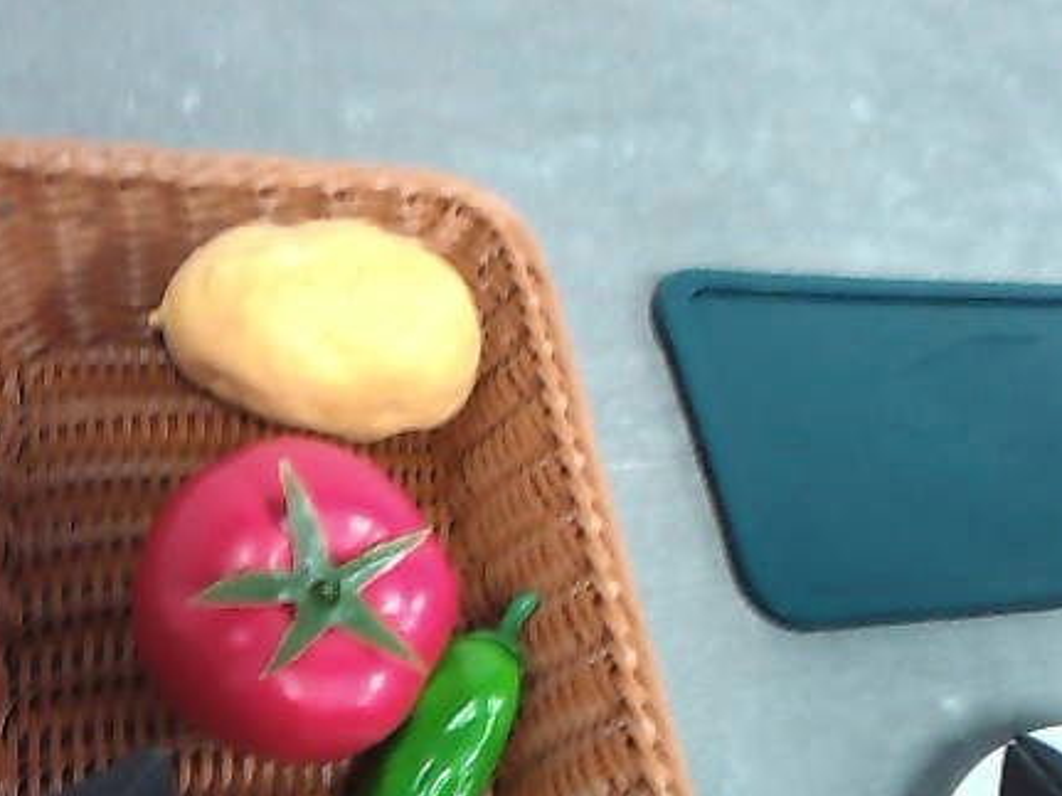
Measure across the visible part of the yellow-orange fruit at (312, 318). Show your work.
Real span: about 9.1 cm
Opposite edges: (177, 273), (476, 373)
Span in the image = sqrt((476 - 177)^2 + (373 - 273)^2) = 315 px
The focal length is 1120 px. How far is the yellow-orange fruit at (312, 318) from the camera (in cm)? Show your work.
Depth = focal length * real span / span in the image = 1120 * 9.1 / 315 = 32.4 cm
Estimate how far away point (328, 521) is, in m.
0.277
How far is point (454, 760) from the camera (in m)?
0.296
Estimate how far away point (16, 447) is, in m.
0.330
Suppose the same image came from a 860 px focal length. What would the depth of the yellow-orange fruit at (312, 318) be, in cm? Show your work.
Depth = focal length * real span / span in the image = 860 * 9.1 / 315 = 24.8 cm
